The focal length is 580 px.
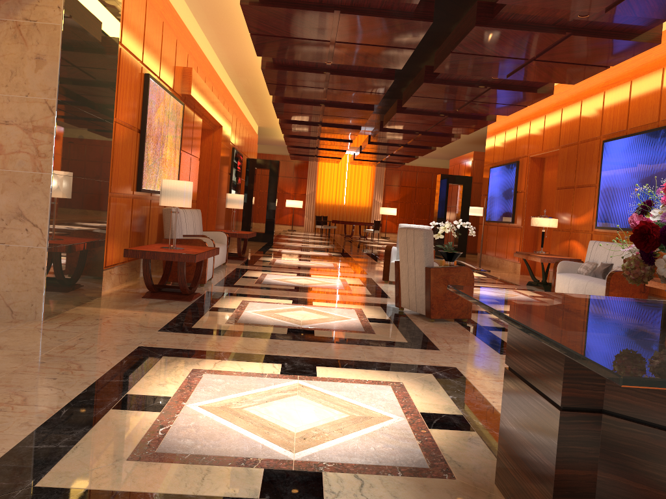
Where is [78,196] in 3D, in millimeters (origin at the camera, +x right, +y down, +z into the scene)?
(-2288, -269, 5179)

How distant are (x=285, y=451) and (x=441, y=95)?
862 centimetres

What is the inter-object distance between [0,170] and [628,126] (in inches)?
330

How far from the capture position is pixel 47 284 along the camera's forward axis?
4681 millimetres

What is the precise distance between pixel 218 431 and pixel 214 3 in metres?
7.85

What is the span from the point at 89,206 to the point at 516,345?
4.45 m

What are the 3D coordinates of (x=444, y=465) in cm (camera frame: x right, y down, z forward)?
(48, 104, 250)

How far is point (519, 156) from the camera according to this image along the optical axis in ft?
43.7

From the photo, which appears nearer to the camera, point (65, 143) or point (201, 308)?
point (65, 143)

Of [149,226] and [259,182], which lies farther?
[259,182]

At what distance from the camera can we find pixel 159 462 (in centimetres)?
232

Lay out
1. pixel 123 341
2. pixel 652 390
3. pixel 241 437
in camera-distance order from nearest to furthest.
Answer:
1. pixel 652 390
2. pixel 241 437
3. pixel 123 341

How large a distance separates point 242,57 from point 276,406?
1028 centimetres

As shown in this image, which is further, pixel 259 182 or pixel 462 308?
pixel 259 182

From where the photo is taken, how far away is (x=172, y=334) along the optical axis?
4.56 meters

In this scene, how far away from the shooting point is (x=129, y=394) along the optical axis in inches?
122

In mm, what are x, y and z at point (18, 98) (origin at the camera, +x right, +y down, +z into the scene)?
(-2512, -1024, 4604)

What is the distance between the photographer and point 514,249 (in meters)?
13.2

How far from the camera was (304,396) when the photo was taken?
330cm

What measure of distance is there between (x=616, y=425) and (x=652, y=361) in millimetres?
464

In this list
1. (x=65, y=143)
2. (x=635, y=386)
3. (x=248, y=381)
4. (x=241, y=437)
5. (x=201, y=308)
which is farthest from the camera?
(x=201, y=308)

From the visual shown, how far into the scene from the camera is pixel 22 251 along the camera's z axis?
4.64 meters

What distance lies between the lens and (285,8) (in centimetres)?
640
